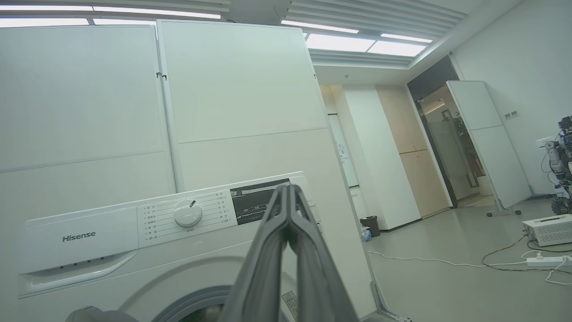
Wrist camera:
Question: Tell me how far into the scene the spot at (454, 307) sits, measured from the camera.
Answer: about 118 centimeters

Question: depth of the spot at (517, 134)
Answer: about 272 centimeters

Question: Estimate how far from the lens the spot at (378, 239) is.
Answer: about 306 centimeters

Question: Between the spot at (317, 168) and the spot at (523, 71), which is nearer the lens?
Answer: the spot at (317, 168)

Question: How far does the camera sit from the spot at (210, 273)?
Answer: about 42 centimeters

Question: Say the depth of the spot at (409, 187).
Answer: about 347 centimeters

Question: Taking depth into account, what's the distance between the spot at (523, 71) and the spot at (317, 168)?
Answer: about 318 centimeters

